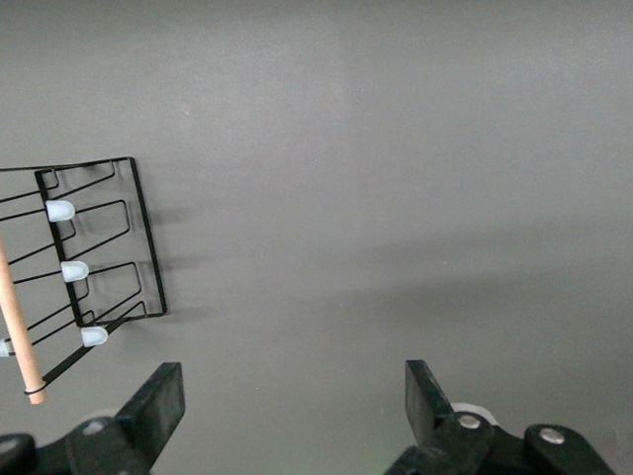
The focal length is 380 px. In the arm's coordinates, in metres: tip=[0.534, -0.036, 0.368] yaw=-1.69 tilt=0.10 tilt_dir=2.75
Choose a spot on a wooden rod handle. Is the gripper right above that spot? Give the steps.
Wooden rod handle: pixel (10, 304)
Going straight down, the gripper lands at: (319, 238)
Gap right in the picture ≈ -0.298 m
Gap up in the picture ≈ -0.031 m
Picture right, in the arm's axes = (cos(yaw), sin(yaw)) = (cos(-1.69), sin(-1.69)) = (-0.119, -0.993)
Picture up, in the arm's axes = (-sin(yaw), cos(yaw)) = (0.993, -0.119)
Move = gap right × picture right + gap up × picture up = -0.298 × (-0.119, -0.993) + (-0.031) × (0.993, -0.119) = (0.005, 0.300) m
Target = tip + move = (0.534, -0.036) + (0.005, 0.300) = (0.539, 0.264) m
Distance to move = √(0.005² + 0.300²) = 0.300 m
Lined up (within 0.02 m)? 0.300 ≥ 0.02, so no
